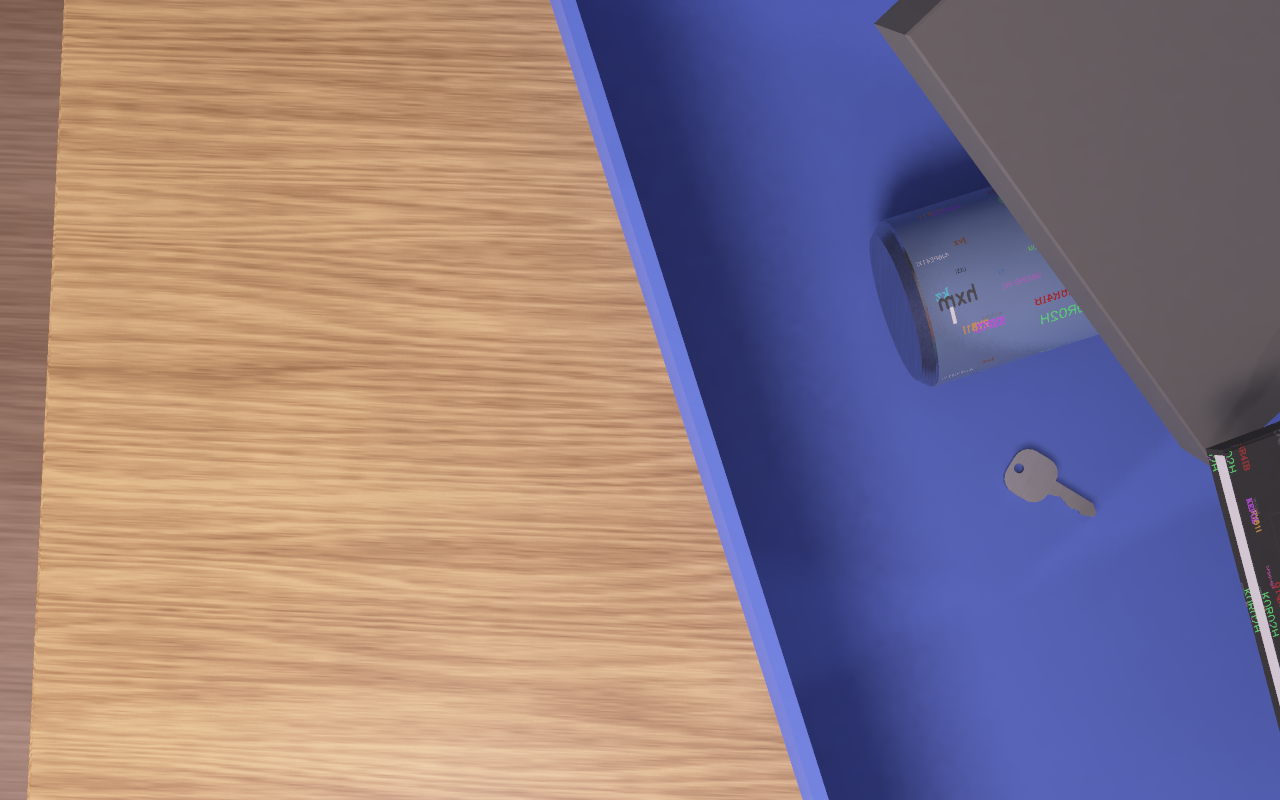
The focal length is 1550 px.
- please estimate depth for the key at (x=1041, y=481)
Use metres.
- 0.618 m.
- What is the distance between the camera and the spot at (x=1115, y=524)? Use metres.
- Its depth is about 0.621 m.
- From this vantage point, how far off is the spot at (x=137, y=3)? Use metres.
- About 0.628 m.
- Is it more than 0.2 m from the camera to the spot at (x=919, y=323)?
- Yes.
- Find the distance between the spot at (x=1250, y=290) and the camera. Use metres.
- Maybe 0.542 m.
